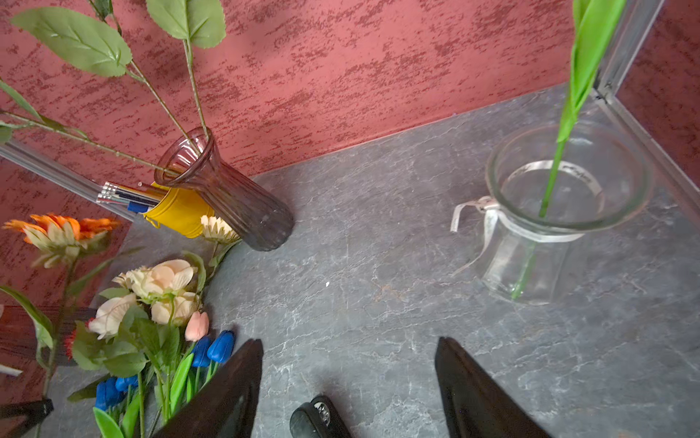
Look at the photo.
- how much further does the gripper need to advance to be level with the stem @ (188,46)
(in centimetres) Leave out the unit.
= 26.6
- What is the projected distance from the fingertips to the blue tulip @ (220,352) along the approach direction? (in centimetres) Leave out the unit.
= 19.1
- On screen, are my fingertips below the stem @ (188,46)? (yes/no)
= yes
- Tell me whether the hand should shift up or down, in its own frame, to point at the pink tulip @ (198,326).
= down
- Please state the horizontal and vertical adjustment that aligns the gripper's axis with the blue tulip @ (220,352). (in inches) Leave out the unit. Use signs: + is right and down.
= [-7.8, 10.4]
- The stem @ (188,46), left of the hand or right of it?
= left
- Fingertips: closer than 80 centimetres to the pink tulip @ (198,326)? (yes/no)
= yes
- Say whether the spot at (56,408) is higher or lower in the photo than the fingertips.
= lower
